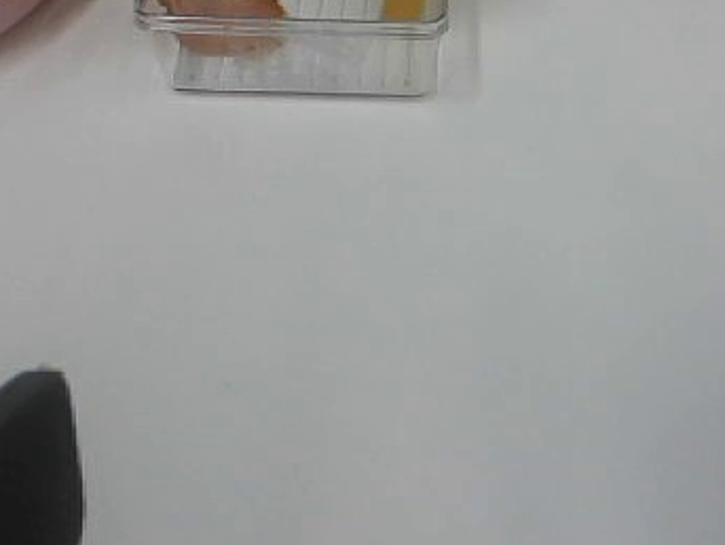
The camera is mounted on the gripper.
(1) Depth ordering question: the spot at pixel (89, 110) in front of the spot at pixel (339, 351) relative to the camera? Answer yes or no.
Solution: No
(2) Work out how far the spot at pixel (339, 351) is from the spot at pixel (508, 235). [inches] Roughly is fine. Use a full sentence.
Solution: The Euclidean distance from the spot at pixel (339, 351) to the spot at pixel (508, 235) measures 3 in.
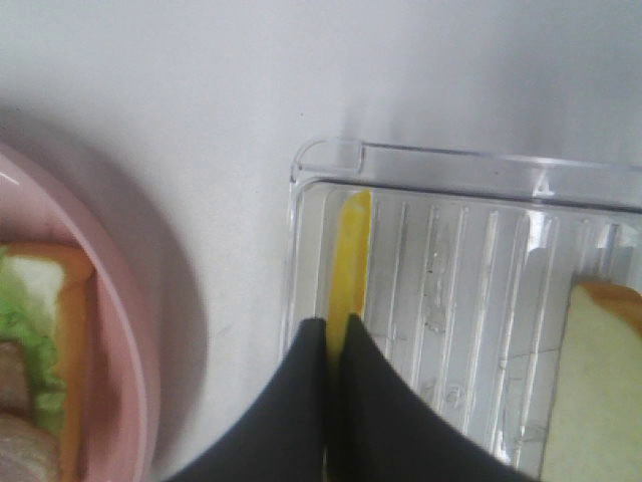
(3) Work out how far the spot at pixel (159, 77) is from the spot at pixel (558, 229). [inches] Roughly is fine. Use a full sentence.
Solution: The Euclidean distance from the spot at pixel (159, 77) to the spot at pixel (558, 229) measures 6 in.
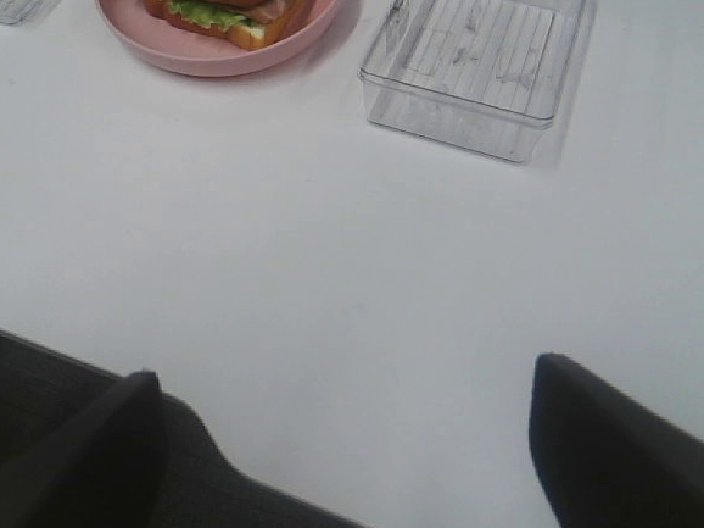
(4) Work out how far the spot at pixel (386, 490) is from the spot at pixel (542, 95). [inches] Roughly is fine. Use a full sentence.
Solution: The Euclidean distance from the spot at pixel (386, 490) to the spot at pixel (542, 95) measures 12 in.
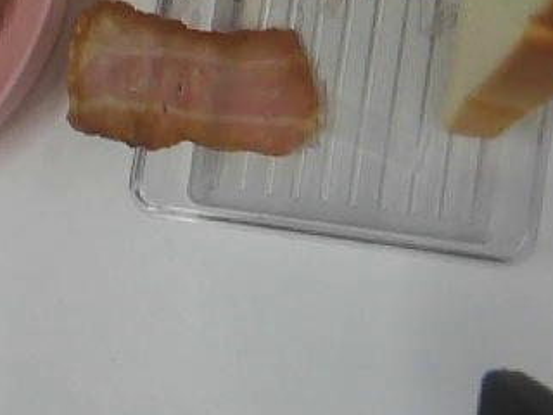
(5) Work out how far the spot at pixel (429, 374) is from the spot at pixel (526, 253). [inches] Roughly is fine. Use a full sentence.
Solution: The Euclidean distance from the spot at pixel (429, 374) to the spot at pixel (526, 253) measures 2 in.
